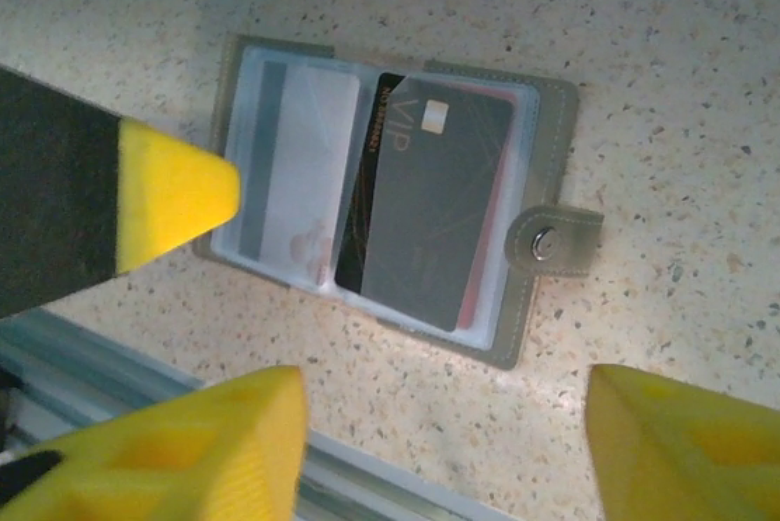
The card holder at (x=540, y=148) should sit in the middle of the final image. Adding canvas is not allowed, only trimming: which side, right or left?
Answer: left
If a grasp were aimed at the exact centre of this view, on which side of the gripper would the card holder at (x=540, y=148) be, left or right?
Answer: right
